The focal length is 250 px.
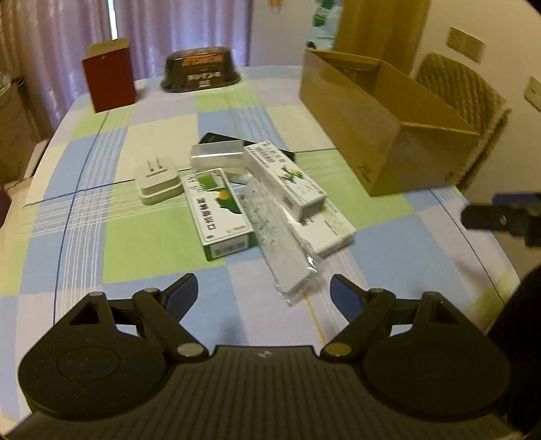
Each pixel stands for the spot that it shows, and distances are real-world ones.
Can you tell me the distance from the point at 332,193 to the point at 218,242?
0.610ft

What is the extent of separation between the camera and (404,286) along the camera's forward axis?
261 mm

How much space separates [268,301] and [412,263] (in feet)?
0.63

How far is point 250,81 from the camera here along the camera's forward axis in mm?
597

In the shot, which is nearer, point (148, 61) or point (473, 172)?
point (473, 172)

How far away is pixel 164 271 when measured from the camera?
0.837ft

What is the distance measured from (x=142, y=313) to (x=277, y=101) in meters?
0.54

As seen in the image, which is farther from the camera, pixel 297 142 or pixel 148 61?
pixel 148 61

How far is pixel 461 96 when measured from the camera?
60.6cm

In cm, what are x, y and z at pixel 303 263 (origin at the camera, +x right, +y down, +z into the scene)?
(3.6, 4.5, 23.4)

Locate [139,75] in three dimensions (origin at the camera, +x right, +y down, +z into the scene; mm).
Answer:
(-774, -865, 1238)

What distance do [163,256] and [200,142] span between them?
0.20 m

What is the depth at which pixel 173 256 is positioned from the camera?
0.27 m

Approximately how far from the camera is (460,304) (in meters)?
0.24

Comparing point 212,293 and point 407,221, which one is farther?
point 407,221

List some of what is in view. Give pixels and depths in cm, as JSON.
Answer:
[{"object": "smooth white plug adapter", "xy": [157, 179], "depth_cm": 30.9}, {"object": "wrapped remote", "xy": [281, 244], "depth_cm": 25.6}]

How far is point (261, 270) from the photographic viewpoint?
0.875 feet

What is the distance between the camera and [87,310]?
0.07 metres
